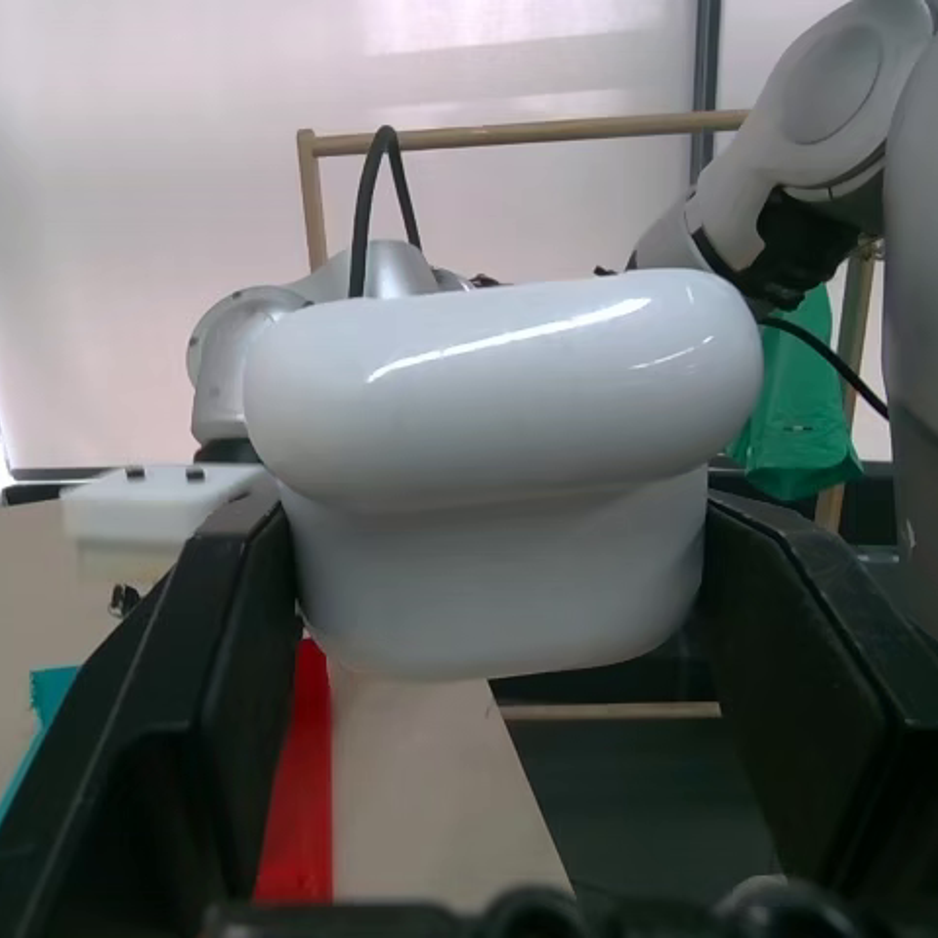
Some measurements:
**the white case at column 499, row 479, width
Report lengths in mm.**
47 millimetres

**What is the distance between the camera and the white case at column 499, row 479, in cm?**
7.7 centimetres

